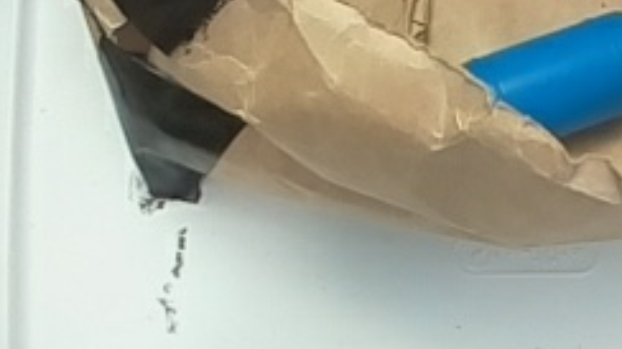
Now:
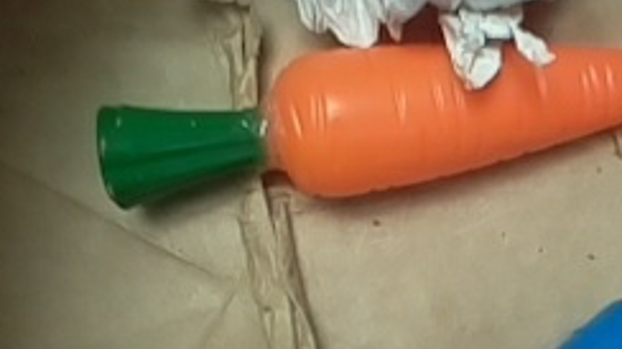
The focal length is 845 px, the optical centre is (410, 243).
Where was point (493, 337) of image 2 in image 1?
[530, 31]
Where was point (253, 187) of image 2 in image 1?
out of view
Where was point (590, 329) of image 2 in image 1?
[587, 19]
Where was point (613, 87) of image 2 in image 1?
out of view
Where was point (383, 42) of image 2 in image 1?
out of view
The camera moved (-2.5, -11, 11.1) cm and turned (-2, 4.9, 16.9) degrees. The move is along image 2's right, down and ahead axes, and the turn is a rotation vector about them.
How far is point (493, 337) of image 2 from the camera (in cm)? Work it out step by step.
In image 1: (530, 31)
Lens distortion: small
Corrected for the turn = (530, 31) rotated by (2, -4.9, -16.9) degrees = (388, -14)
Parallax in y = -14 - 337 = -351 px
Pixels from centre = -14 - 243 = -257 px
Depth = (focal length · move down - pixels from centre · move ahead) / parallax = (845 · (-11) - (-257) · 11.1) / (-351) = (-9295 - (-2852.7)) / (-351) = -6442.3 / (-351) = 18.4 cm
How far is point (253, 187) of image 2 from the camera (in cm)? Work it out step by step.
In image 1: out of view, so can't triangulate
Estimated depth ≈ 17.4 cm
